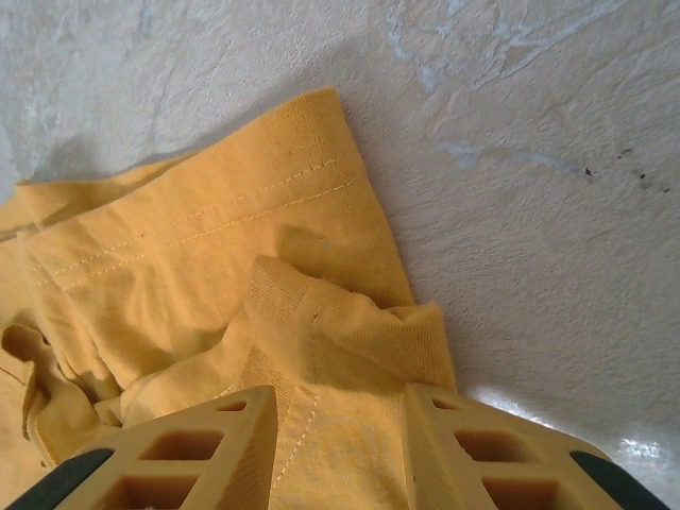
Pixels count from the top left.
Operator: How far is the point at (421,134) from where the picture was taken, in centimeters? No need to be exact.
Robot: 9 cm
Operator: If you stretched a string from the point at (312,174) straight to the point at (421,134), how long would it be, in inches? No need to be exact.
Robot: 1 in
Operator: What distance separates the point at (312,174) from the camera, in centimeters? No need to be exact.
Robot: 10 cm
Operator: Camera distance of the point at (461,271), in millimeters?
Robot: 96 mm
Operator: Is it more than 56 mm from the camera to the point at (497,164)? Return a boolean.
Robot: True
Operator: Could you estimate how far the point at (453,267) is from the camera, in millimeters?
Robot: 97 mm
